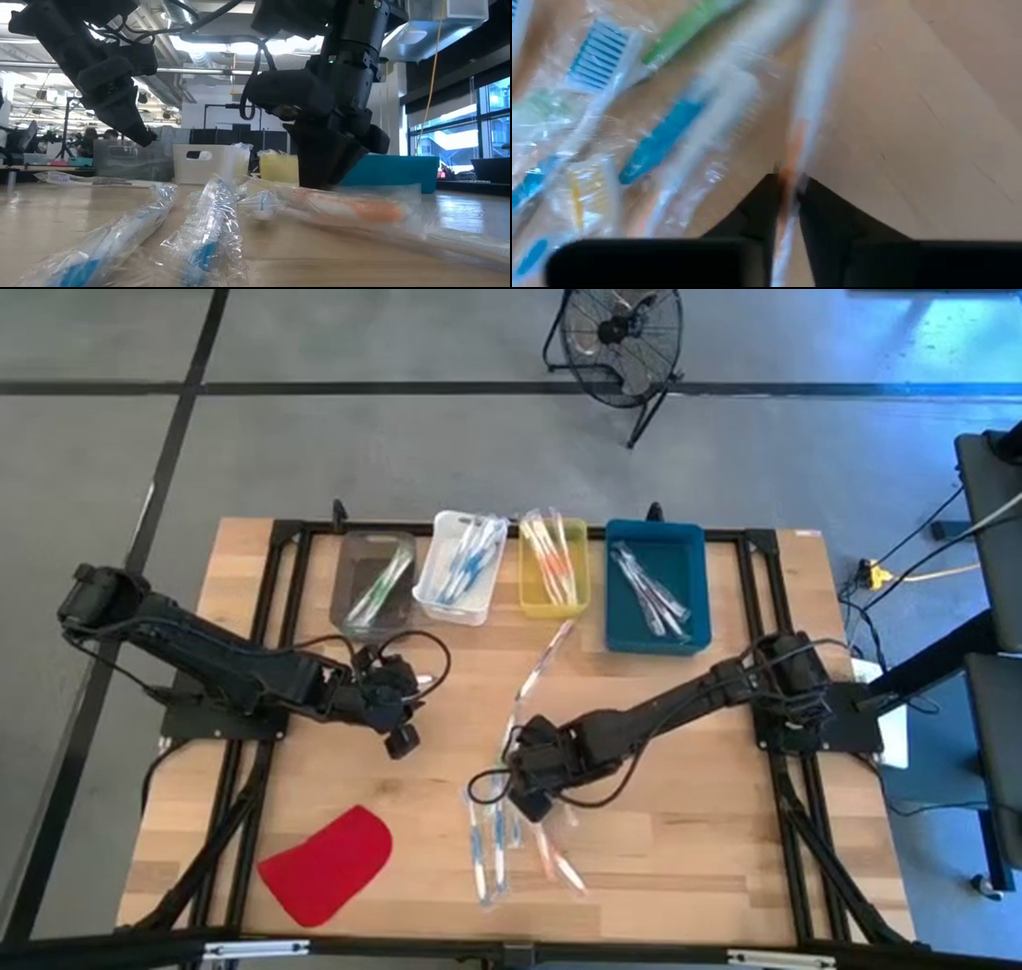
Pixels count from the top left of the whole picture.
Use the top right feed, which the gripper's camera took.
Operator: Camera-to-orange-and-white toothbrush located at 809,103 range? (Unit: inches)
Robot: 3.6 inches
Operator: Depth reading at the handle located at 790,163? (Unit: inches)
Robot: 3.8 inches
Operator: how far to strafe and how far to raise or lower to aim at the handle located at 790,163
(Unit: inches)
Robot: left: 0.1 inches / up: 0.6 inches
